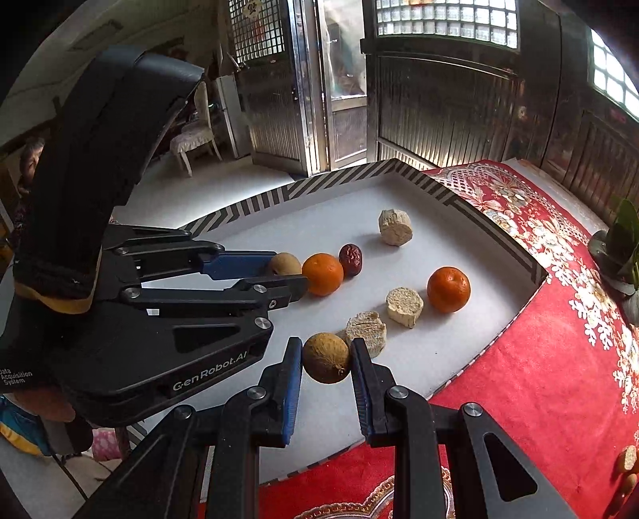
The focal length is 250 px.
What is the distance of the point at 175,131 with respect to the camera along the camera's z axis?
3.01 metres

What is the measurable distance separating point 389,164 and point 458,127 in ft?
1.95

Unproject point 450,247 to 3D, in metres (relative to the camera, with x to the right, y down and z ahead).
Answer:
(0.124, -0.035, 0.212)

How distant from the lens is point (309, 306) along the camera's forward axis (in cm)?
18.5

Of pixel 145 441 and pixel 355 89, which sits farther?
pixel 355 89

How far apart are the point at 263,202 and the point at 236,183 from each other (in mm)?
2018

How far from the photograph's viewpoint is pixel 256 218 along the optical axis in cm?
24.3

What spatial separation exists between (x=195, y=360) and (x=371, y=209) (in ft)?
0.77

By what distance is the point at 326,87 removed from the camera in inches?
54.99

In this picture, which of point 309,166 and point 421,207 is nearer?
point 421,207

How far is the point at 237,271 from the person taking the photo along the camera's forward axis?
0.494 feet

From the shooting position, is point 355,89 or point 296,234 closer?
point 296,234

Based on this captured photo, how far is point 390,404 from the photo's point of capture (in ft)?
0.24

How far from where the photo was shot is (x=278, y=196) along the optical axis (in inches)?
9.35

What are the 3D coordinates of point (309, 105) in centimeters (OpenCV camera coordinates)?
(-8.8, -131.0, 146.3)

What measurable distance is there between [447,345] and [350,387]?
0.244 feet

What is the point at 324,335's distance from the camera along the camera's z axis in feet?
0.38
